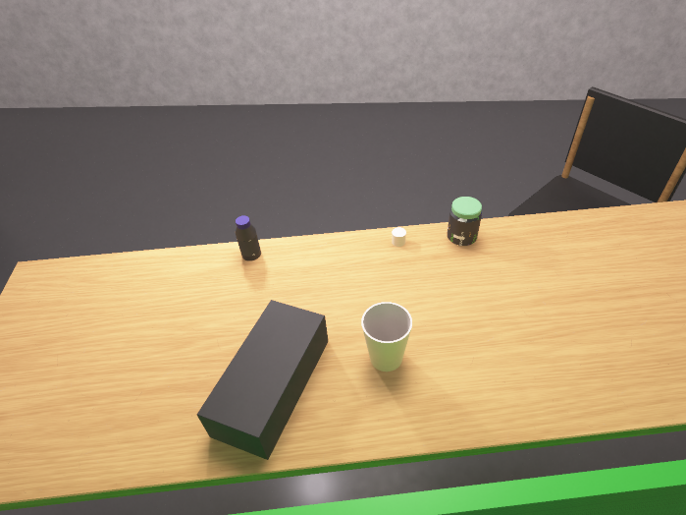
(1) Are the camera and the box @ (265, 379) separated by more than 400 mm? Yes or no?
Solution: yes
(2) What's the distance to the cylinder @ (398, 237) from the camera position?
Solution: 1106 mm
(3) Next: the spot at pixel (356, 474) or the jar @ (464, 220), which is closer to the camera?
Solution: the jar @ (464, 220)
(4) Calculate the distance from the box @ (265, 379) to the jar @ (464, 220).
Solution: 548 mm
